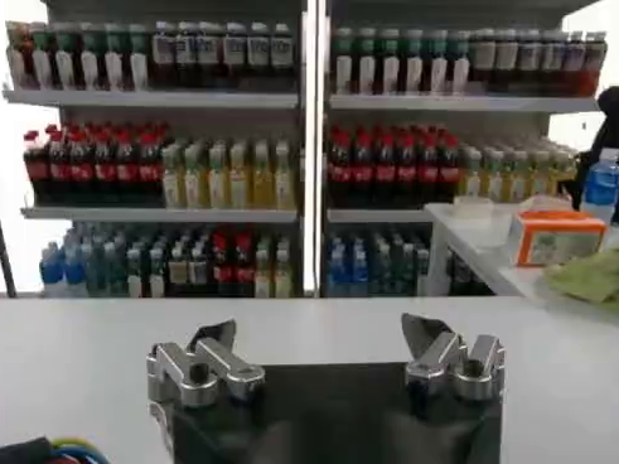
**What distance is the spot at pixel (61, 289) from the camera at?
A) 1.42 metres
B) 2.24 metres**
A)

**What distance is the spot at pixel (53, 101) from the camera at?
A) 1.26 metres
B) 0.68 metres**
A)

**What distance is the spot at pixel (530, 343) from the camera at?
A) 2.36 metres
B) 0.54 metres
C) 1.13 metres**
B)

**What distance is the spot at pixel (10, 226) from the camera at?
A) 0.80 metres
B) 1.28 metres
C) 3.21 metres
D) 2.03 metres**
D)

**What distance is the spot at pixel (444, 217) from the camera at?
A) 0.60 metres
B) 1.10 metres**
B)

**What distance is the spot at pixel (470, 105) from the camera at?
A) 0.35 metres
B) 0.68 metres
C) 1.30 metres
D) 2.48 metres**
C)

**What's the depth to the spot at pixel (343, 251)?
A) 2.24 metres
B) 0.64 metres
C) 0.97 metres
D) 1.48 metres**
D)

